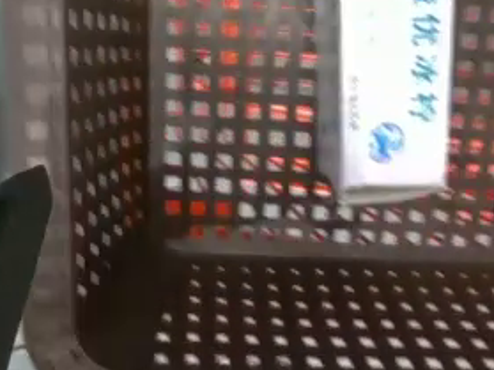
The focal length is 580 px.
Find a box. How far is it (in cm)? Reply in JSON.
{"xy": [395, 48], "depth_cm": 18.9}
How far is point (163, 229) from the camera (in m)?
0.261
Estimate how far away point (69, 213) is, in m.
0.183
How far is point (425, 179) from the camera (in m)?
0.204
